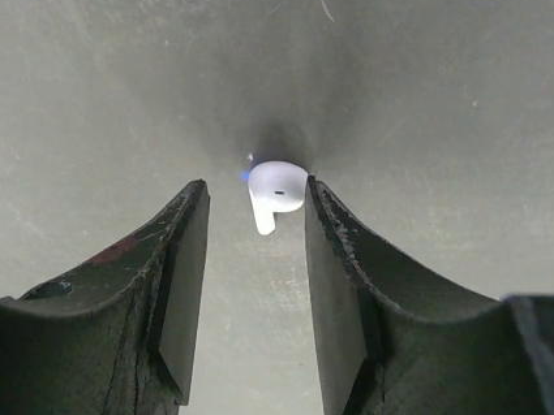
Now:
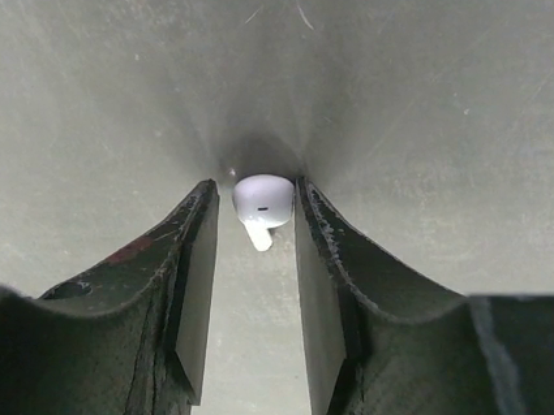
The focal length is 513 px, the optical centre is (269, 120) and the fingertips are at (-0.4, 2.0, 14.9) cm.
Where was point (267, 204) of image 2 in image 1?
[284, 189]
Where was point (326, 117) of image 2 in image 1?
[342, 106]
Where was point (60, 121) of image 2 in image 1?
[89, 103]
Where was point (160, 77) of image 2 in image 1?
[187, 63]
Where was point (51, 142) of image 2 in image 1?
[78, 123]
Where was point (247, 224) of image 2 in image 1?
[256, 210]
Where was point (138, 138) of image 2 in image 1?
[162, 121]
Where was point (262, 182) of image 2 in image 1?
[278, 168]
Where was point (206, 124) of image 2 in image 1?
[228, 109]
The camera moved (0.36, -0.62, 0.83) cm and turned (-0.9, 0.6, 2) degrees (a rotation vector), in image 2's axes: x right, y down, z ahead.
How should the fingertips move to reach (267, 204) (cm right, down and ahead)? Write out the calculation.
Same point in image 1: (284, 189)
Lens distortion: small
With the camera's turn undone = (284, 189) rotated by (0.9, -0.6, -2) degrees = (281, 180)
Disparity in y = 180 - 204 = -24 px
Pixels from centre = 180 - 120 = 60 px
Depth = (focal length * move down - pixels from centre * move ahead) / disparity = (513 * (-0.62) - 60 * 0.83) / (-24) = (-318.06 - 49.8) / (-24) = -367.86 / (-24) = 15.3 cm
Right of the camera = (x - centre x) * depth / focal length = (267 - 269) * 15.3 / 513 = -0.1 cm
Down from the camera = (y - centre y) * depth / focal length = (204 - 120) * 15.3 / 513 = 2.5 cm
From the fingertips = (right, down, depth) - fingertips = (-0.1, 2.5, 15.3) - (-0.4, 2.0, 14.9) = (0.3, 0.5, 0.4) cm
Between the fingers? yes
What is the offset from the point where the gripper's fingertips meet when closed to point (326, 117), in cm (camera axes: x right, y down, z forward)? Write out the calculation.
Same point in image 1: (342, 106)
Lens distortion: small
With the camera's turn undone = (342, 106) rotated by (0.9, -0.6, -2) degrees = (336, 96)
Disparity in y = 96 - 117 = -21 px
Pixels from centre = 96 - 120 = -24 px
Depth = (focal length * move down - pixels from centre * move ahead) / disparity = (513 * (-0.62) - (-24) * 0.83) / (-21) = (-318.06 - (-19.92)) / (-21) = -298.14 / (-21) = 14.2 cm
Right of the camera = (x - centre x) * depth / focal length = (326 - 269) * 14.2 / 513 = 1.6 cm
Down from the camera = (y - centre y) * depth / focal length = (117 - 120) * 14.2 / 513 = -0.1 cm
From the fingertips = (right, down, depth) - fingertips = (1.6, -0.1, 14.2) - (-0.4, 2.0, 14.9) = (2.0, -2.1, -0.7) cm
Between the fingers? no
